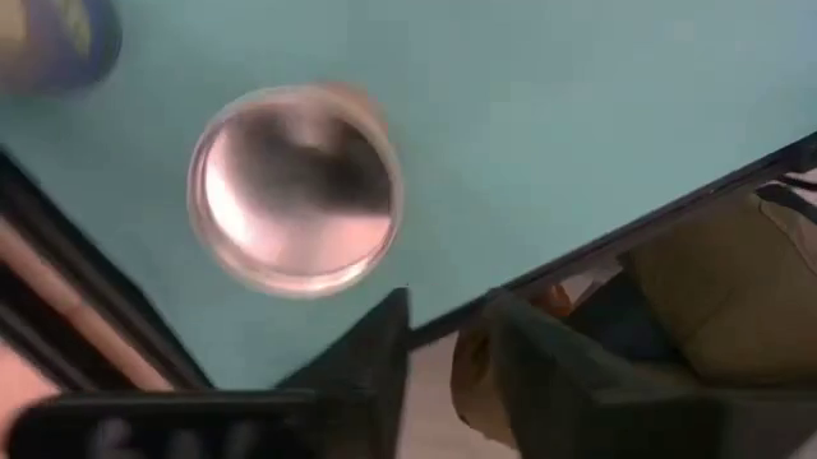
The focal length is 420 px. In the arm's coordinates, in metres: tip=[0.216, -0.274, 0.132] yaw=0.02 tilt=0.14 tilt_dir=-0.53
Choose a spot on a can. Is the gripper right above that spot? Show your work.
Can: pixel (296, 188)
Going straight down, the gripper lands at: (402, 169)
Gap right in the image ≈ -0.043 m
Gap up in the image ≈ 0.022 m (as if seen from straight overhead; perspective puts the point's pixel below the landing spot)
Image right, in the arm's axes = (cos(yaw), sin(yaw)) = (cos(0.02), sin(0.02)) = (1.000, 0.020)
Image up, in the arm's axes = (-sin(yaw), cos(yaw)) = (-0.020, 1.000)
Move = gap right × image right + gap up × image up = -0.043 × (1.000, 0.020) + 0.022 × (-0.020, 1.000) = (-0.043, 0.021) m
Target = tip + move = (0.216, -0.274) + (-0.043, 0.021) = (0.173, -0.253) m
Distance to move = √((-0.043)² + 0.021²) = 0.048 m
Lined up (within 0.02 m)? 0.048 ≥ 0.02, so no
